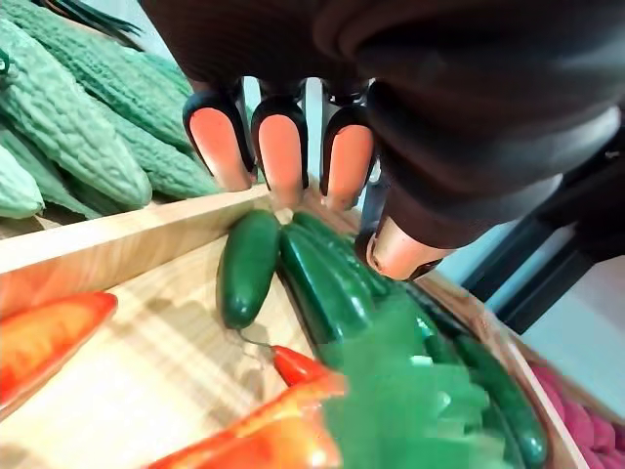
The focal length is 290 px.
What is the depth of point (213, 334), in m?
0.21
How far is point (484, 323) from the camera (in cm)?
47.1
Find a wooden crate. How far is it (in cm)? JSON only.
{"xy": [161, 378], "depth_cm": 17.1}
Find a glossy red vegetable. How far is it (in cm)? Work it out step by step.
Pixel: (42, 336)
Edges: (17, 313), (63, 363)
Span in the image = sqrt((63 - 17)^2 + (363 - 313)^2) = 68 px
Physical span: about 2.9 cm
Depth = focal length * physical span / span in the image = 290 * 2.9 / 68 = 12.4 cm
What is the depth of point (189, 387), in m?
0.18
